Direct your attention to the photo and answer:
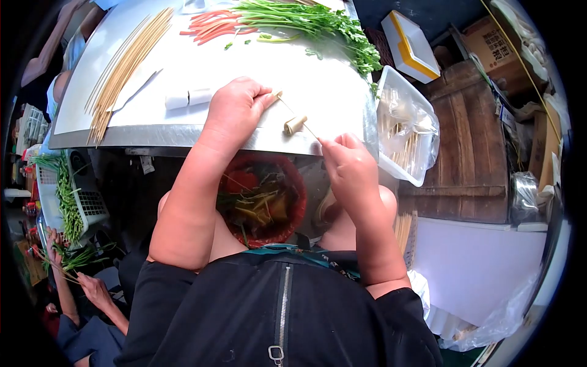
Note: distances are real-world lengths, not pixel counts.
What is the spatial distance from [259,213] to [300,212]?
0.412 feet

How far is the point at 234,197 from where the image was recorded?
1.711ft

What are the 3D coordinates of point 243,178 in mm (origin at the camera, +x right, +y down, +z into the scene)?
(-128, 4, 504)

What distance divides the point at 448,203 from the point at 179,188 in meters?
0.975

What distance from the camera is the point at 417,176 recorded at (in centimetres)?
50.8

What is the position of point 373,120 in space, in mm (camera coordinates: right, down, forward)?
(165, -113, 337)

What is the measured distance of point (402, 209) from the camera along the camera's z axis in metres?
0.901

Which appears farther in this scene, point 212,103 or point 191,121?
point 191,121

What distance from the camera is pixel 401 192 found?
0.920 meters

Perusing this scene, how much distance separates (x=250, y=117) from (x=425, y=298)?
3.014 ft

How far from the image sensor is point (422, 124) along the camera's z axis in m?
0.426

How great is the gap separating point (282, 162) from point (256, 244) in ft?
0.808

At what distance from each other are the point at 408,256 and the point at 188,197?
2.812 feet

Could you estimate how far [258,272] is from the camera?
9.75 inches

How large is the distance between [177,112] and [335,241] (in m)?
0.444

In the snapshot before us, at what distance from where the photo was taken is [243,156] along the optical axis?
0.526m

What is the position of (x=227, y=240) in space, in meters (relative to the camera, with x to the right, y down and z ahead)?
(-0.128, 0.128, 0.352)

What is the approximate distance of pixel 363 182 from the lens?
22.9 cm

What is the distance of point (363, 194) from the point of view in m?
0.232
